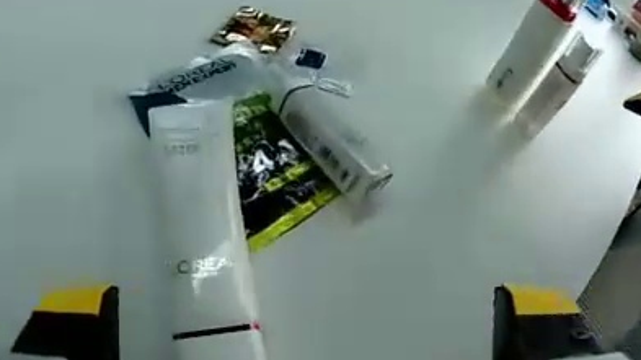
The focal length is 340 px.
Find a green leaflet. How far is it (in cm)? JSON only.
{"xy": [278, 183], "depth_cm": 21.6}
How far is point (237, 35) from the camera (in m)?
0.30
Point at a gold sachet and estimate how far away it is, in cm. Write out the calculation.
Pixel: (253, 26)
Endpoints: (223, 24), (291, 36)
Size in pixels = √((291 − 223)² + (36 − 24)²) = 69 px
Real size ≈ 6.7 cm
Depth = focal length × real size / size in pixels = 340 × 6.7 / 69 = 33.0 cm
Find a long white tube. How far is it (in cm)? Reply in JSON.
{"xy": [207, 251], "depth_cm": 16.2}
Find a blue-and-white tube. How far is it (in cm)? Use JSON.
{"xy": [191, 79], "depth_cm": 25.8}
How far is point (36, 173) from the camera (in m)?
0.18
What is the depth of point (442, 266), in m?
0.20
